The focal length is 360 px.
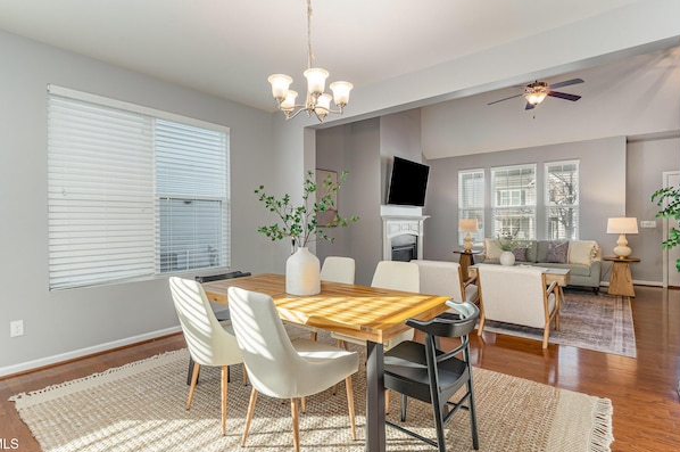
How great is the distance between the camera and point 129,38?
292cm

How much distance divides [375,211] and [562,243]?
11.8 feet

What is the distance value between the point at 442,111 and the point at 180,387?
7.04 m

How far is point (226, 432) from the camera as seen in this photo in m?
2.08

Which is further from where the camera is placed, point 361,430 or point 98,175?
point 98,175

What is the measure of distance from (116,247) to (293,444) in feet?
8.68

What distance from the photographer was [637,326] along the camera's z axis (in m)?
4.00

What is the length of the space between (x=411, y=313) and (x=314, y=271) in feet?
2.49

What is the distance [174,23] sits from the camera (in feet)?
8.85

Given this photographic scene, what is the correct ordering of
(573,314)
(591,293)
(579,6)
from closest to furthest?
(579,6), (573,314), (591,293)

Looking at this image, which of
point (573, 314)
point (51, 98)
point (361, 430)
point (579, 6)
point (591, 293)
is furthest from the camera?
point (591, 293)

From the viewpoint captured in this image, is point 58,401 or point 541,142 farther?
point 541,142

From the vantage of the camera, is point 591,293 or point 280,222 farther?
point 591,293

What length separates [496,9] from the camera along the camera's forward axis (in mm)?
2501

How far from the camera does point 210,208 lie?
4251mm

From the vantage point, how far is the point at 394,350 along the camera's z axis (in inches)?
82.7

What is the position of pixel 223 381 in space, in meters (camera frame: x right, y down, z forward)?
(-0.68, 0.92, 2.13)

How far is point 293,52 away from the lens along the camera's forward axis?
3.17 meters

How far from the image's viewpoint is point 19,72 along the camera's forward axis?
2.91 meters

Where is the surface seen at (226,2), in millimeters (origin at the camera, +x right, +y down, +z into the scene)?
(-762, -1506, 2425)

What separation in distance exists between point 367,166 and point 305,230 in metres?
1.64

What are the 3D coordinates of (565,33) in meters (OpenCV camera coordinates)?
(1.72, -1.47, 2.69)

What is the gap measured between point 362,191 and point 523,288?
2.97 meters
